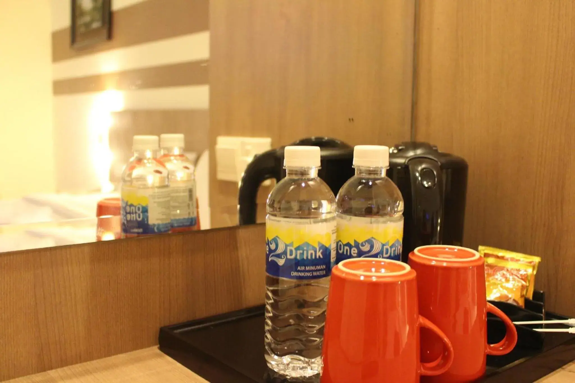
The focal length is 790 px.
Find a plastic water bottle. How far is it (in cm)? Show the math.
Pixel: (298, 265)
Endpoints: (294, 376), (305, 147)
Size in the image = √((305 - 294)² + (376 - 147)²) = 229 px
Real size ≈ 21.2 cm
Distance = focal length × real size / size in the image = 790 × 21.2 / 229 = 73.1 cm
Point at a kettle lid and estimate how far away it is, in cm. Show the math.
Pixel: (423, 152)
Endpoints: (389, 150), (464, 160)
Size in the image = √((464 - 389)² + (160 - 150)²) = 76 px
Real size ≈ 8.0 cm
Distance = focal length × real size / size in the image = 790 × 8.0 / 76 = 83.2 cm
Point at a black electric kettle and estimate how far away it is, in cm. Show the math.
Pixel: (429, 194)
Endpoints: (420, 143), (437, 244)
Size in the image = √((437 - 420)² + (244 - 143)²) = 102 px
Real size ≈ 10.6 cm
Distance = focal length × real size / size in the image = 790 × 10.6 / 102 = 82.1 cm
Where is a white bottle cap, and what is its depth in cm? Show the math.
Pixel: (302, 156)
Endpoints: (283, 156), (319, 156)
Size in the image = 319 - 283 = 36 px
Real size ≈ 3.2 cm
Distance = focal length × real size / size in the image = 790 × 3.2 / 36 = 70.2 cm
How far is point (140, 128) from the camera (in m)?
0.827
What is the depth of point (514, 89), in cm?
87.4
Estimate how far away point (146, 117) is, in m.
0.833
